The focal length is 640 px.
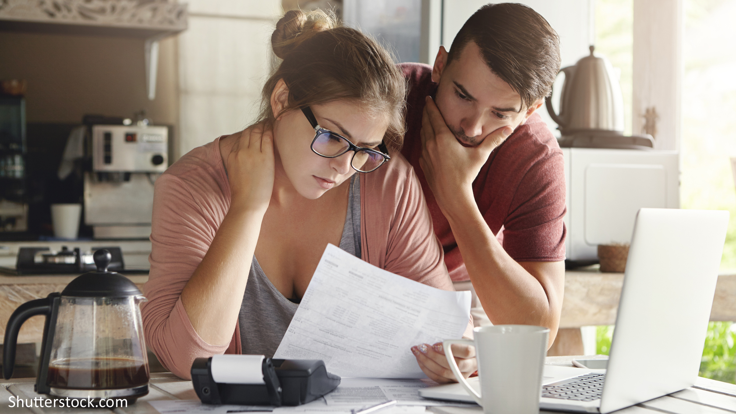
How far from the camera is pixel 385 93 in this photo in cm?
111

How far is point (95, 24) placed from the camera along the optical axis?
10.7 feet

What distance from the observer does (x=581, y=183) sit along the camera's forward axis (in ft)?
6.64

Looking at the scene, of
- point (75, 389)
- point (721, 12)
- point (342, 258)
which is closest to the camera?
point (75, 389)

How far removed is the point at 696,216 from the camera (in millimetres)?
791

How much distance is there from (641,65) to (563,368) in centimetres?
181

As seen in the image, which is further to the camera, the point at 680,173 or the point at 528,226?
the point at 680,173

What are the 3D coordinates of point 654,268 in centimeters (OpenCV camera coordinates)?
(33, 7, 73)

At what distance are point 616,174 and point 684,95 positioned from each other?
3.84 m

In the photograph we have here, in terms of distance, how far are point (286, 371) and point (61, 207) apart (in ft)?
9.26

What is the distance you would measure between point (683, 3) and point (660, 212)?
2.00 metres

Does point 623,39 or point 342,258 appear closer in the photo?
point 342,258

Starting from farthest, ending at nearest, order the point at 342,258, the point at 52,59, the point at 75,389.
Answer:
1. the point at 52,59
2. the point at 342,258
3. the point at 75,389

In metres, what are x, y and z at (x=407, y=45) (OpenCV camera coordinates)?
(0.15, -0.59, 2.35)

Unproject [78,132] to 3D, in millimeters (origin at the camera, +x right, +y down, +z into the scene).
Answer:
(-1528, -393, 3373)

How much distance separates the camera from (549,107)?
2094 mm

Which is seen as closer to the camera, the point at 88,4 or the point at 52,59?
the point at 88,4

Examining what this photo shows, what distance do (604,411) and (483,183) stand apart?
73 cm

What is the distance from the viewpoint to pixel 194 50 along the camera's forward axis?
421 cm

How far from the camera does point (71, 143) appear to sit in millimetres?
3463

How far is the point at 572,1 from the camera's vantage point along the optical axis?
231 centimetres

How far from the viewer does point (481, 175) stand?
55.8 inches

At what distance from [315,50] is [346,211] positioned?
0.30 m
